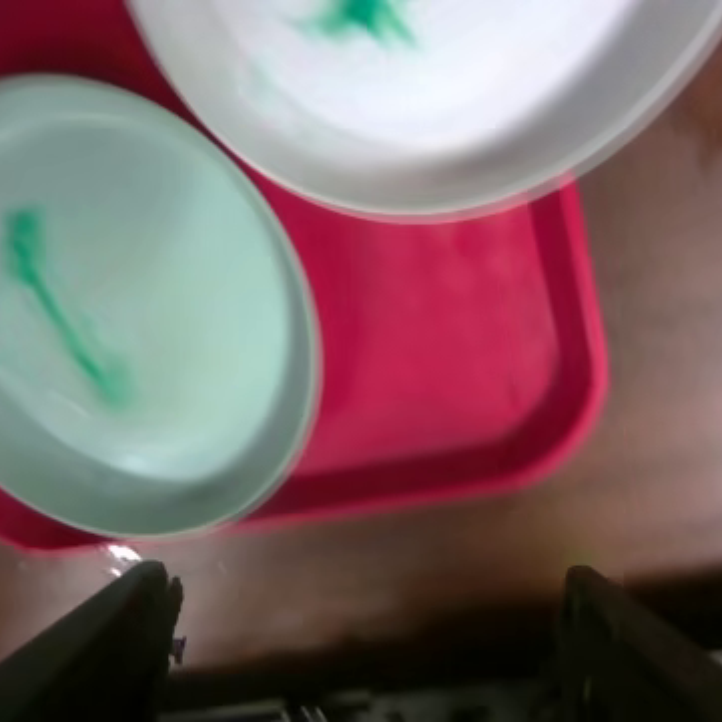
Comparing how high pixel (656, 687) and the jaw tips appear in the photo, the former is lower.
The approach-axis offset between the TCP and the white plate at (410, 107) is 17.3 centimeters.
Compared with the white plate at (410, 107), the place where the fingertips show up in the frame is lower.
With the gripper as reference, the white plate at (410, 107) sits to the right.
